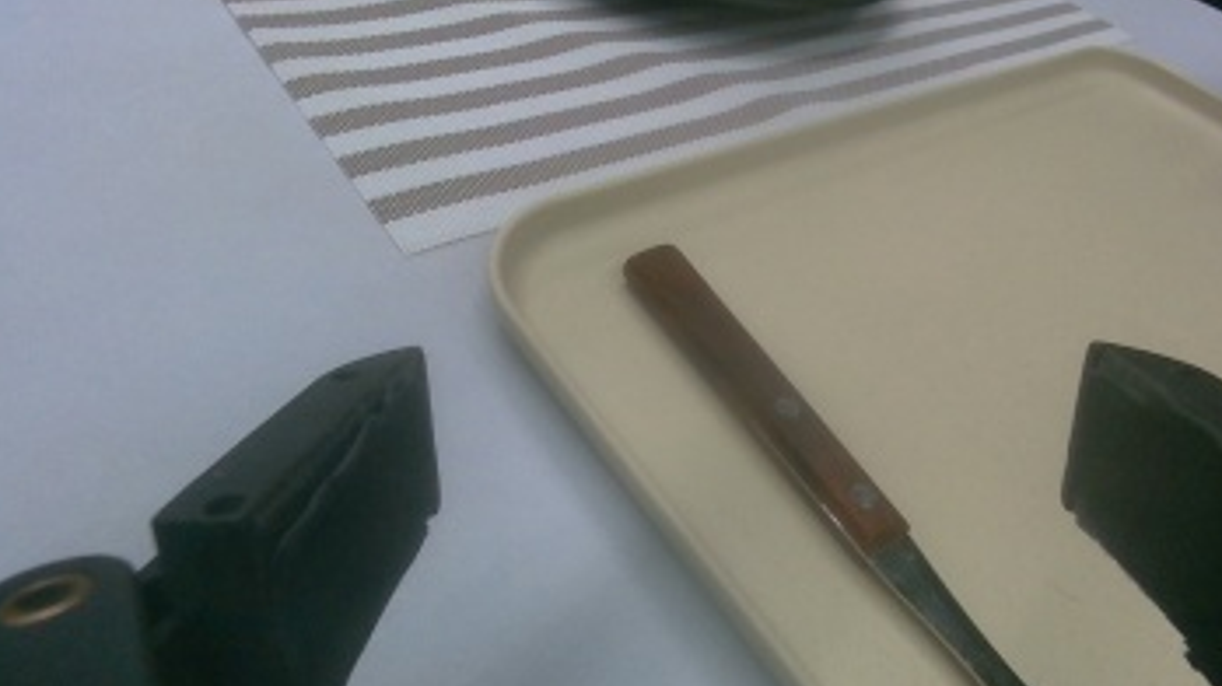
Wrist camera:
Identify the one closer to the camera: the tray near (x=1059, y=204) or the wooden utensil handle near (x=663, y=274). Between the wooden utensil handle near (x=663, y=274) and the tray near (x=1059, y=204), the nearer to the camera turns out to be the wooden utensil handle.
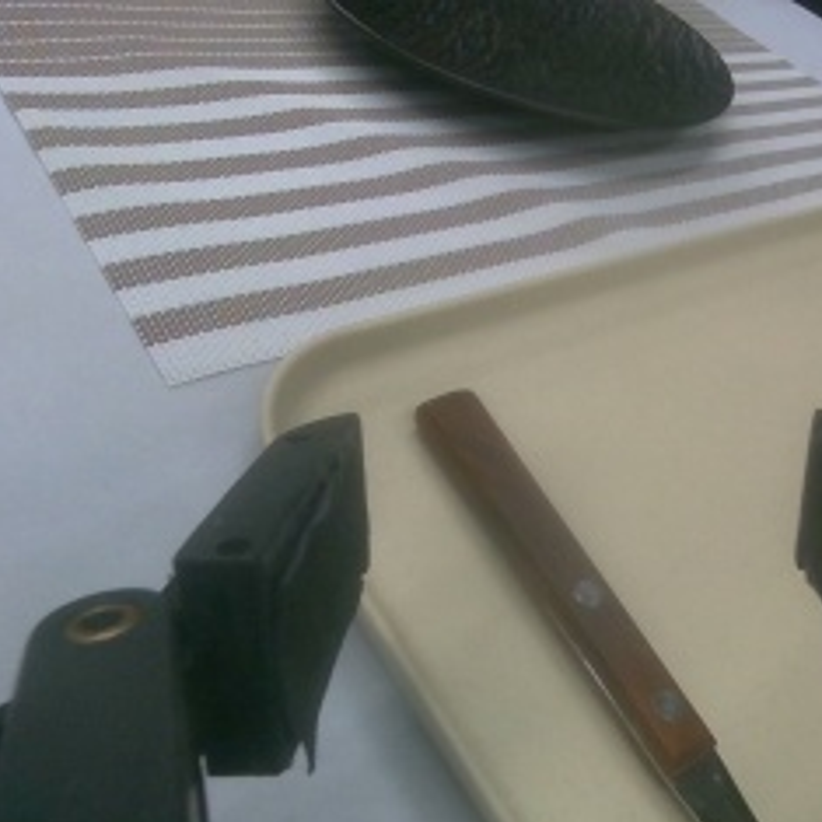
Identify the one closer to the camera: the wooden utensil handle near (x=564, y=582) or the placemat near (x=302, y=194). Between the placemat near (x=302, y=194) and the wooden utensil handle near (x=564, y=582), the nearer to the camera turns out to be the wooden utensil handle.
